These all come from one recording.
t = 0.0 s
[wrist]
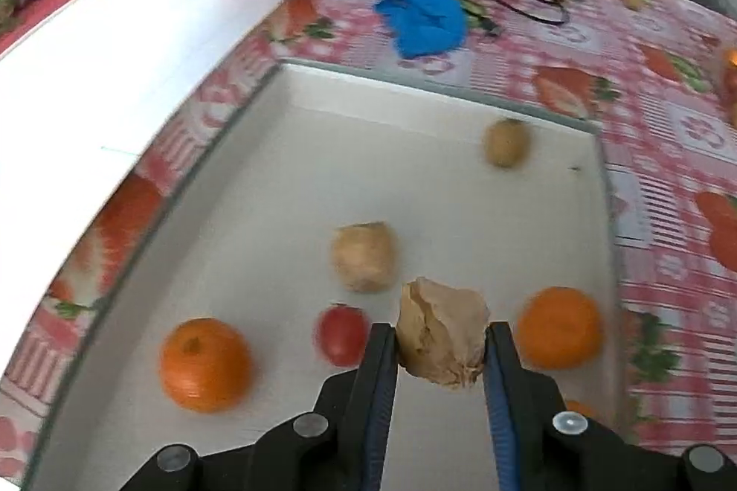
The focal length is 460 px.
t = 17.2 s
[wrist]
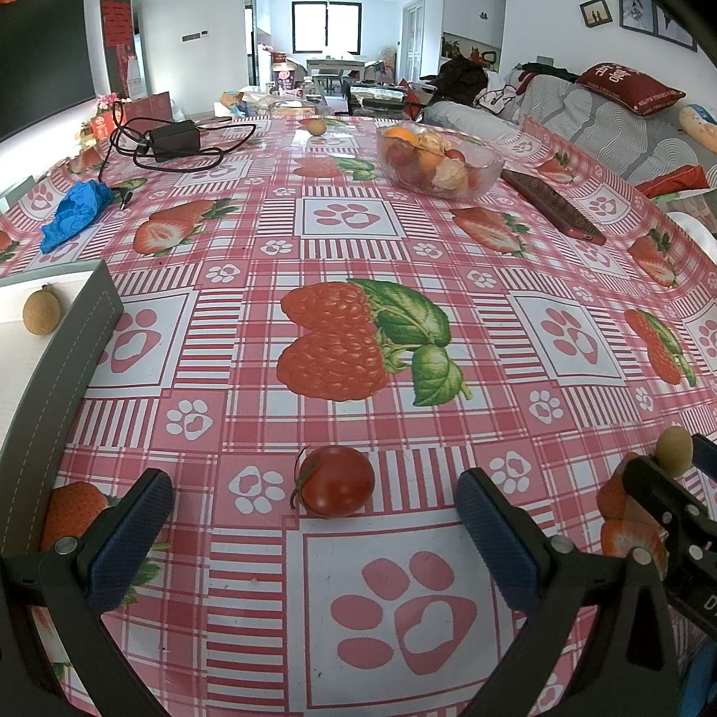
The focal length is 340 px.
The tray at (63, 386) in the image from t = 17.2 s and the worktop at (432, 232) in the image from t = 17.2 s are 9.6 inches apart.
